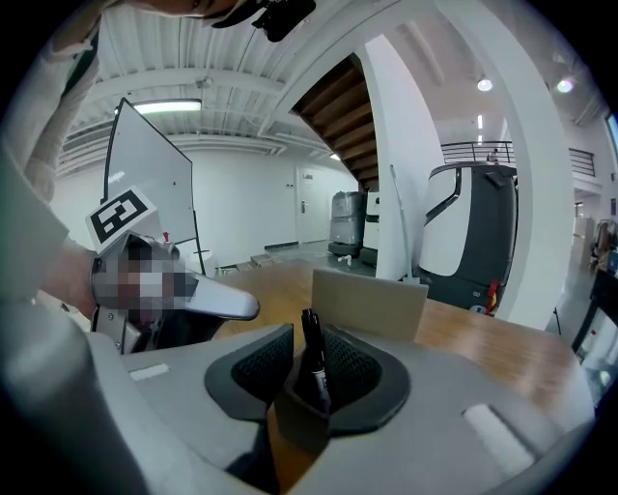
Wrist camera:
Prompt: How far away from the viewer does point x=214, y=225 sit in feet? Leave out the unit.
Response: 9

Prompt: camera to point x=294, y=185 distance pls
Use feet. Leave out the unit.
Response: 11

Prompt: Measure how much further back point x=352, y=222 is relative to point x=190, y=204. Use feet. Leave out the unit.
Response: 3

